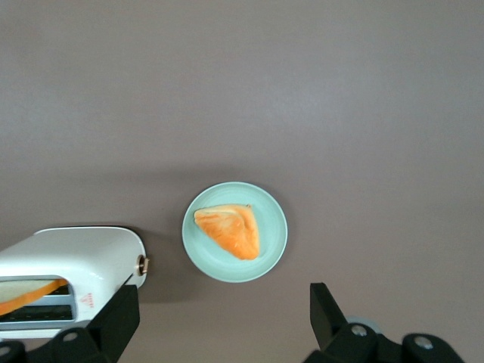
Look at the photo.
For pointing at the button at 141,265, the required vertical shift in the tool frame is down.
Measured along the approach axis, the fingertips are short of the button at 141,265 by 14.8 inches.
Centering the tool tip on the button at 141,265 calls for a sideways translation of 7.4 inches left.
